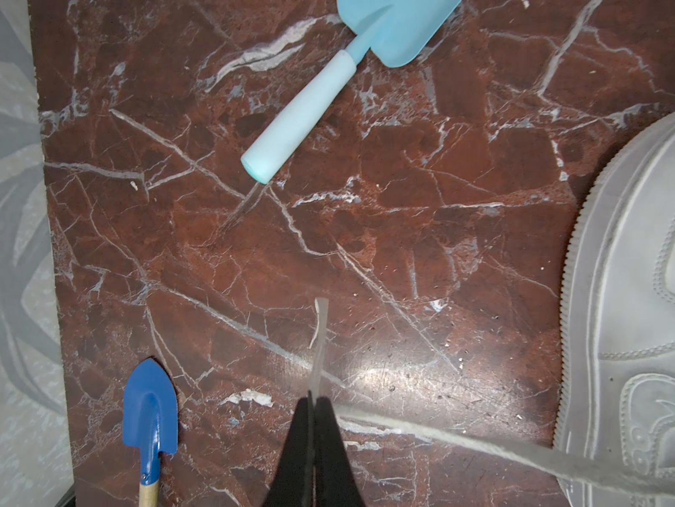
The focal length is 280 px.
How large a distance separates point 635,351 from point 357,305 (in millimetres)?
170

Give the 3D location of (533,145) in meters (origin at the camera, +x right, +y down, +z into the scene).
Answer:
(0.136, -0.071, 0.212)

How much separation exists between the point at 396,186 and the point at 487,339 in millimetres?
135

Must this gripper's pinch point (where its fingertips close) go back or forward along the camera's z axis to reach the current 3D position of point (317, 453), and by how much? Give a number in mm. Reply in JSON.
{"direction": "back", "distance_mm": 24}

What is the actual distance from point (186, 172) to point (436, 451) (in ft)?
1.038

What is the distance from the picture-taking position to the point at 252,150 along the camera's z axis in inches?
7.79

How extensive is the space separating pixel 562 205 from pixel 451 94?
0.354 feet

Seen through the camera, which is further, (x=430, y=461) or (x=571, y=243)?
(x=430, y=461)

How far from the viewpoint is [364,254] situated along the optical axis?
235 mm

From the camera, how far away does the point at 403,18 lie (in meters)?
0.194

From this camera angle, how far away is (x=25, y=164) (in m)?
0.280

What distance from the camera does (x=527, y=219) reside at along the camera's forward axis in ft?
0.722

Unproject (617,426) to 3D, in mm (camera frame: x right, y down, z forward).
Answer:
(168, 98, 186)

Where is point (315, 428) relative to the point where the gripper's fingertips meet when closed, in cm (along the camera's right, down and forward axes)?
(0.2, -0.6, -1.6)

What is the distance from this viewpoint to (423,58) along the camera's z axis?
20.8 cm

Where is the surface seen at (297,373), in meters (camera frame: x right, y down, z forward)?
(-0.038, 0.103, 0.259)

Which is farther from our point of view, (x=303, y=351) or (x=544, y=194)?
(x=303, y=351)

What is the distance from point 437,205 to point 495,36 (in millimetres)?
111

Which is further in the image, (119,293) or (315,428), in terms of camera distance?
(119,293)

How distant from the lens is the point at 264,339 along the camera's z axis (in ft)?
0.842

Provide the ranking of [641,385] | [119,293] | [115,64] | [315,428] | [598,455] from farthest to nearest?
1. [119,293]
2. [115,64]
3. [598,455]
4. [641,385]
5. [315,428]

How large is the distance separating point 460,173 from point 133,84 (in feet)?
0.909

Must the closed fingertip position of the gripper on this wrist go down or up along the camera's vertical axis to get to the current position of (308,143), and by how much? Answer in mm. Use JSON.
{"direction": "up", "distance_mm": 132}

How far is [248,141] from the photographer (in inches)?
8.98

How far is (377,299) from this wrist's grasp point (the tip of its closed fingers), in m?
0.153

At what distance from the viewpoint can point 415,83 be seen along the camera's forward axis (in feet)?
0.693

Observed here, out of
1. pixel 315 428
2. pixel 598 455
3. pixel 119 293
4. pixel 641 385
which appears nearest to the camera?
pixel 315 428
